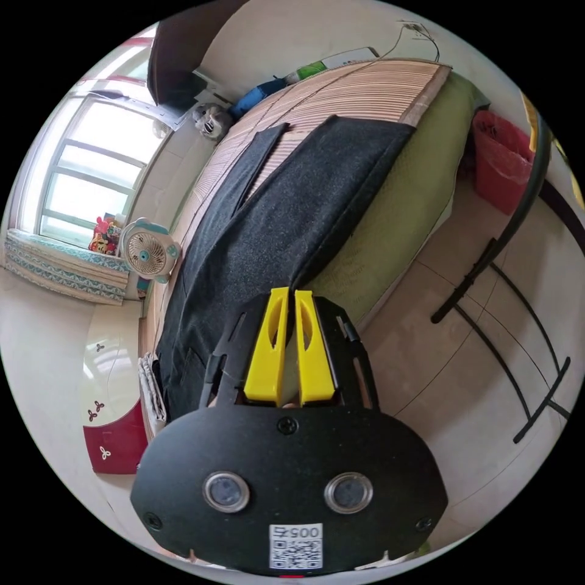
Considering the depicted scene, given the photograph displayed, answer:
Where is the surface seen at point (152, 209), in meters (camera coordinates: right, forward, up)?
(-1.383, 1.170, 0.828)

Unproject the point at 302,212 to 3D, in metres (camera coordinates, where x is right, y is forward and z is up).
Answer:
(0.010, 0.225, 0.118)

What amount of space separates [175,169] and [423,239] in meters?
1.903

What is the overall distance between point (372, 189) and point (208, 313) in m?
0.366

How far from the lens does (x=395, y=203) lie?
0.177 meters

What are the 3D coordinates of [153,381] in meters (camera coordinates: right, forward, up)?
(-0.620, 0.532, -0.370)

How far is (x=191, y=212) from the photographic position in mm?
805

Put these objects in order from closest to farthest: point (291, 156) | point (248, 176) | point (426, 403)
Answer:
point (291, 156), point (248, 176), point (426, 403)

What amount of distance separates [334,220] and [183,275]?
23.73 inches

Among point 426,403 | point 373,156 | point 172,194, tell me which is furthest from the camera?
point 172,194

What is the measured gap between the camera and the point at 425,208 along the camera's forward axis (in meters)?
0.180

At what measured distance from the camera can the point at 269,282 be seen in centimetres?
23.7

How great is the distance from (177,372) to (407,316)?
829 mm

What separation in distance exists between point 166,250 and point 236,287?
63.4 cm

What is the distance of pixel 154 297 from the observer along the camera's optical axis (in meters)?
1.120

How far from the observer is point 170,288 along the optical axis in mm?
710

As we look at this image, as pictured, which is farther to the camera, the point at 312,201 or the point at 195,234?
the point at 195,234

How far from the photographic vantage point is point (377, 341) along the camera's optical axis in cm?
61.1

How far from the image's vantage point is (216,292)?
332 mm

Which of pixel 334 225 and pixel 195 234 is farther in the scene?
pixel 195 234

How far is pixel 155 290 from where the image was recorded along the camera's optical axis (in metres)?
1.117

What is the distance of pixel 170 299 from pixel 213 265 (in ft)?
1.529
